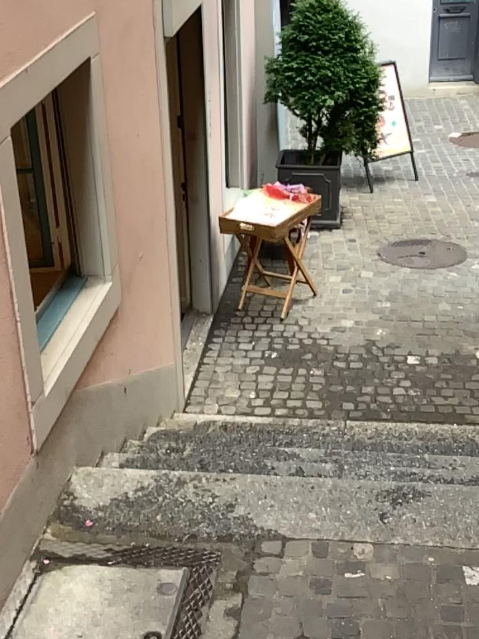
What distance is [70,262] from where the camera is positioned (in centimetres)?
410

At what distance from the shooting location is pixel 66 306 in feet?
13.1

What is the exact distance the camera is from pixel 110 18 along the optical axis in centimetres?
434

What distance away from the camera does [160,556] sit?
3.62 metres

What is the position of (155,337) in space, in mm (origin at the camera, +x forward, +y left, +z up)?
(4840, 379, -80)

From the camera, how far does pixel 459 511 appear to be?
3.80m

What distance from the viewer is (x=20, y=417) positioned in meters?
3.49

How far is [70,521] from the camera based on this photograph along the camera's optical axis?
3819 millimetres

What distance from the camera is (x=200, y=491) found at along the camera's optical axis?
3.98 m

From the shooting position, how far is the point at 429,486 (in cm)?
396
